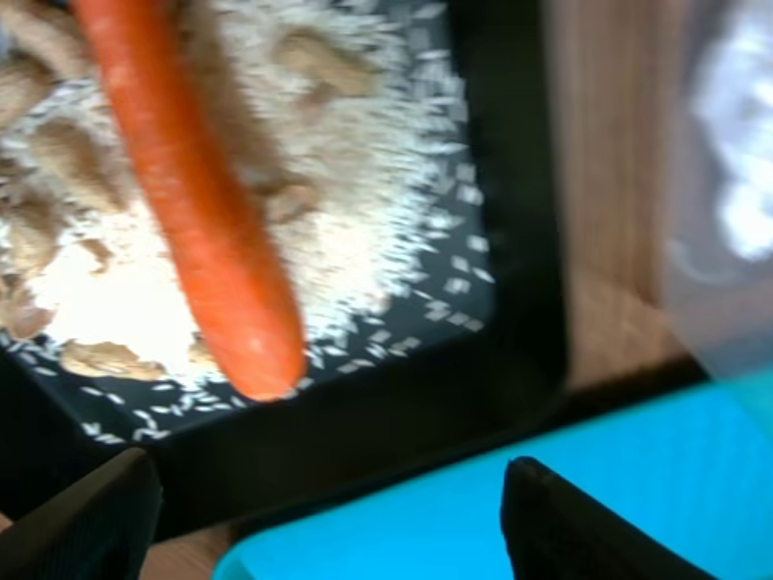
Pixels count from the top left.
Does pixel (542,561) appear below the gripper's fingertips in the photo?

yep

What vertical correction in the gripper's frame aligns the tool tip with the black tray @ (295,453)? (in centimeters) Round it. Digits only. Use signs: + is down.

7

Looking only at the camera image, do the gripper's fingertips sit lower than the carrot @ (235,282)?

yep

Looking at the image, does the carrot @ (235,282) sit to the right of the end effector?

nope

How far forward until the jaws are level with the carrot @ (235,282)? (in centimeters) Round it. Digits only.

5

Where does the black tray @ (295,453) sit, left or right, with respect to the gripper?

left

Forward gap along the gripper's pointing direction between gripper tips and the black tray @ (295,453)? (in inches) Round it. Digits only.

3

